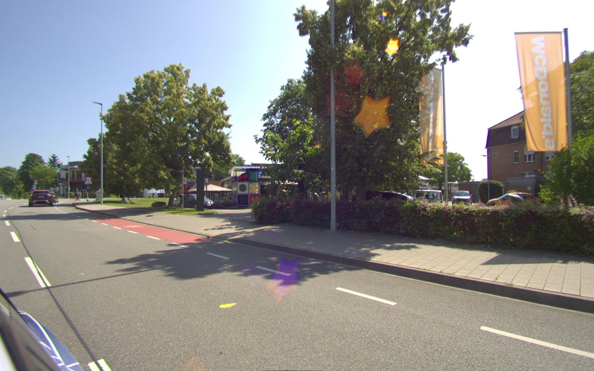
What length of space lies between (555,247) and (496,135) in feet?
192

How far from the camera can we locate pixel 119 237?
10.3 meters

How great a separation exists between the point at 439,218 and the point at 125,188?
38.0 metres

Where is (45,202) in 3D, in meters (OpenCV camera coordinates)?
(-24.53, 1.70, 30.62)

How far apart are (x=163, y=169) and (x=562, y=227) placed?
65.1ft

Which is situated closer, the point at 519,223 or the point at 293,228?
the point at 519,223

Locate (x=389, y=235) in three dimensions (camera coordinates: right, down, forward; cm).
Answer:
(283, 146, 901)

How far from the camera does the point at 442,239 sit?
8125 millimetres

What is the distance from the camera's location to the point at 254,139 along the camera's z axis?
2328cm

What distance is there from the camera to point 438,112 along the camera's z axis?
1165 cm

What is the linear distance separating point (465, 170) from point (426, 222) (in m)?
74.2

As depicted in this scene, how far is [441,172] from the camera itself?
38.0 feet

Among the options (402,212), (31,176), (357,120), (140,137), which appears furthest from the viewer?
(31,176)

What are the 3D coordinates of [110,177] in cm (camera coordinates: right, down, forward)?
(-2165, -84, 3673)

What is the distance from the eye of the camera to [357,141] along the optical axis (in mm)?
10261

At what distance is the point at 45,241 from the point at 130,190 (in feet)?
102

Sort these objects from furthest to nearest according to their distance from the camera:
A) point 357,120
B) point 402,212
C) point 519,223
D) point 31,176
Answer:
point 31,176 → point 357,120 → point 402,212 → point 519,223

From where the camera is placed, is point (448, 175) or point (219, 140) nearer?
point (448, 175)

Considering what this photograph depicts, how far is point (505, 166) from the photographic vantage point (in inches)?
2121

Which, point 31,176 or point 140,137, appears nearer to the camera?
point 140,137

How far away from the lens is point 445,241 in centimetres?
786

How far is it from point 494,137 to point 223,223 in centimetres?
5869

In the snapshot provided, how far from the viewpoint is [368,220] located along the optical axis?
9.51 meters
